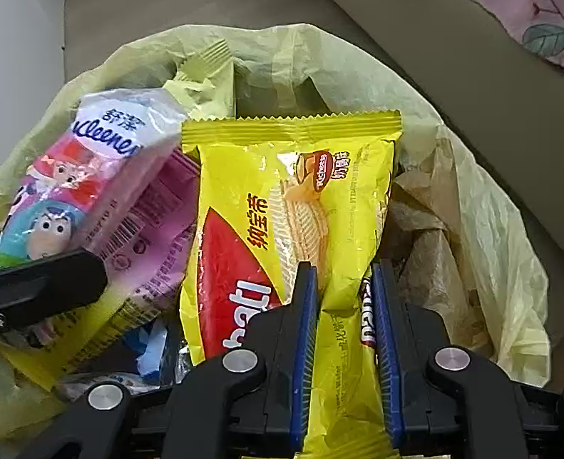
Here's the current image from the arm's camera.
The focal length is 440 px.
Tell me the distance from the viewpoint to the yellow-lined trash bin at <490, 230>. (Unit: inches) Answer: 5.5 inches.
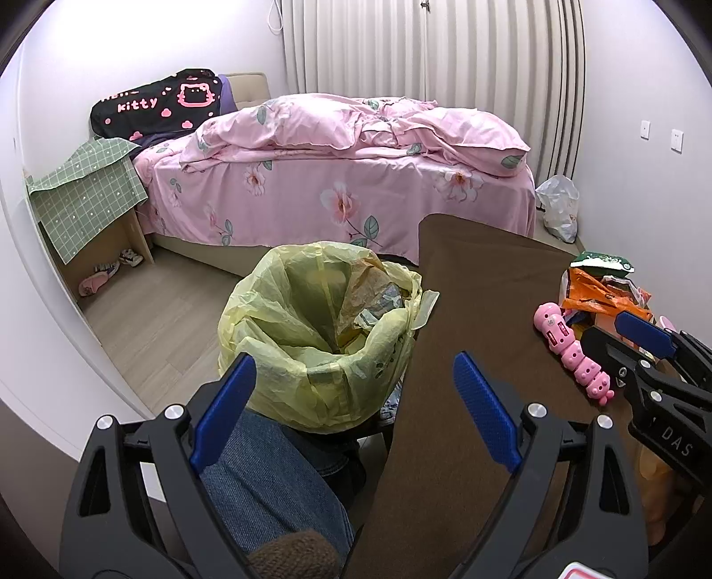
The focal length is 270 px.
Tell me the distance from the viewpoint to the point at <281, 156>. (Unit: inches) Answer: 27.1 inches.
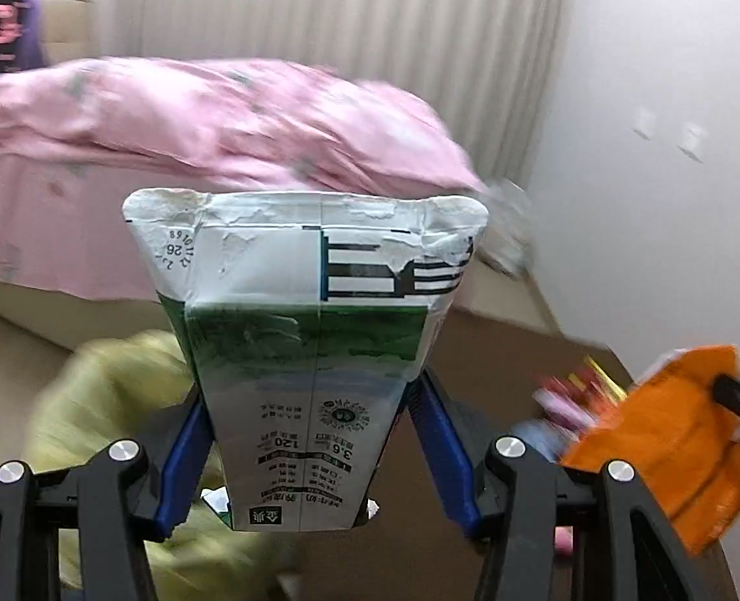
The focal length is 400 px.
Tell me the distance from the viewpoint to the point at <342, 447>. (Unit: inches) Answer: 4.3 inches.
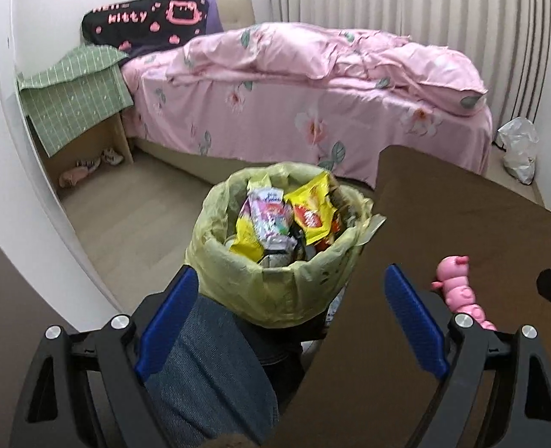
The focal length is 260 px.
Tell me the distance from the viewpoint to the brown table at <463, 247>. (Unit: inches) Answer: 11.4 inches.
